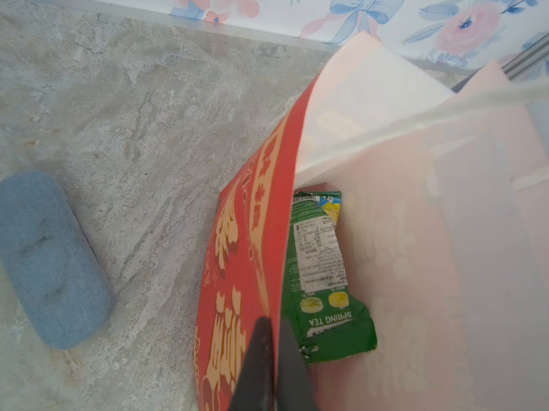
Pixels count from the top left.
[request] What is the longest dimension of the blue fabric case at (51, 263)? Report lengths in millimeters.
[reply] A ruler laid along the blue fabric case at (51, 263) would read about 157 mm.
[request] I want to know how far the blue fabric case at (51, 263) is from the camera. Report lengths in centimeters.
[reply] The blue fabric case at (51, 263) is at a depth of 24.5 cm.
